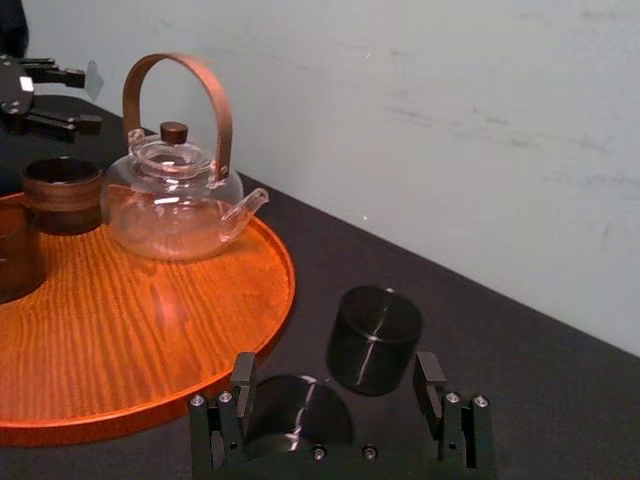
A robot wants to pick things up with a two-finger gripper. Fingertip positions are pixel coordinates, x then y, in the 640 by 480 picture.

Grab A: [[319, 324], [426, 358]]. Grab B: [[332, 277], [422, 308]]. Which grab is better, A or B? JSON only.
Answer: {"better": "A", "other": "misses"}

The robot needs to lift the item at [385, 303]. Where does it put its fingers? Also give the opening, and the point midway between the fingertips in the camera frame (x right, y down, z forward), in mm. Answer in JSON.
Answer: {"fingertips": [[321, 321], [424, 360]], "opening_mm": 87, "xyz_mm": [40, 76, 315]}

